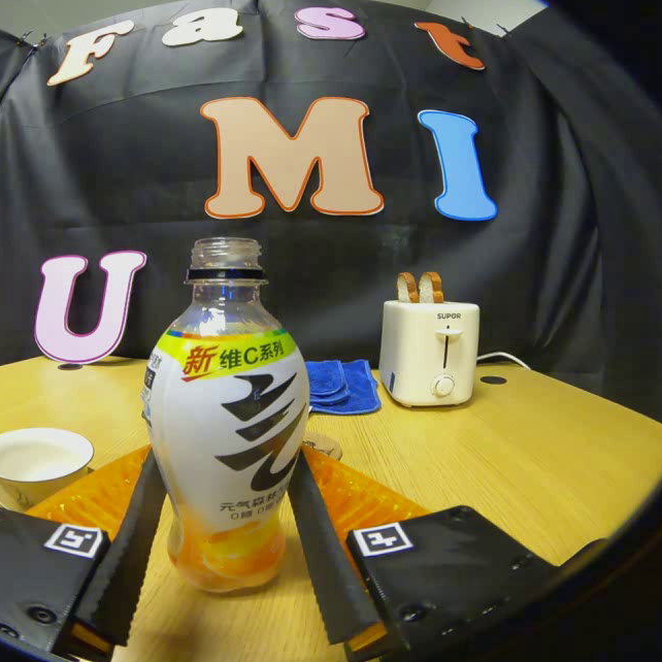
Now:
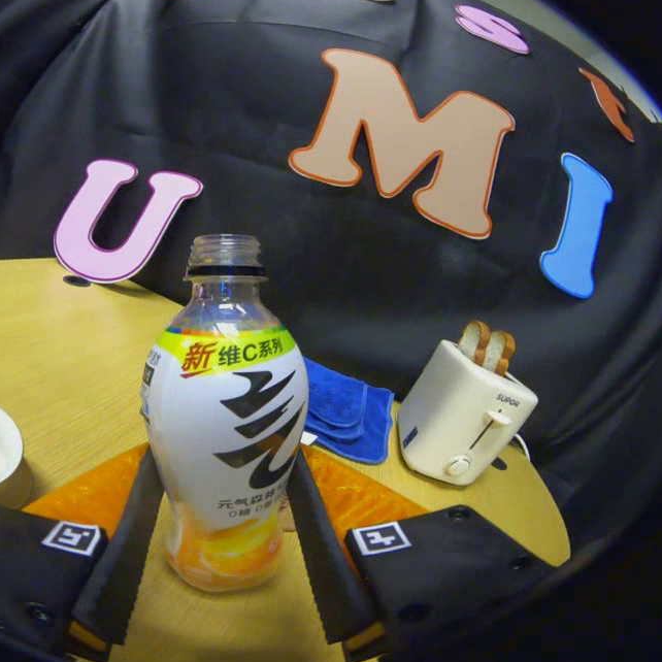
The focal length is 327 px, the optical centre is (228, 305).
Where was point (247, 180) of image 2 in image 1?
[180, 238]
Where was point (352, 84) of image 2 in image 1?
[231, 128]
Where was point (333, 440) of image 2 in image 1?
[325, 405]
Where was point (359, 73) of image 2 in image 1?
[233, 117]
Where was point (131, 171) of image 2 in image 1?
[82, 262]
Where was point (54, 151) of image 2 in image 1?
[7, 261]
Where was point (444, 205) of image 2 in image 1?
[338, 198]
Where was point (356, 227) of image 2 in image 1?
[277, 244]
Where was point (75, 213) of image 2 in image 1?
[46, 311]
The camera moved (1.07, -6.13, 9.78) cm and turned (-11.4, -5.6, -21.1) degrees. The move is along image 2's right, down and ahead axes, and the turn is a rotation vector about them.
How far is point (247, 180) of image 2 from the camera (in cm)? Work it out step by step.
In image 1: (180, 238)
Lens distortion: too large to triangulate
Estimated depth ≈ 59.4 cm
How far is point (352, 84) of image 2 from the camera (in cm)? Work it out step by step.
In image 1: (231, 128)
Lens distortion: too large to triangulate
Estimated depth ≈ 42.8 cm
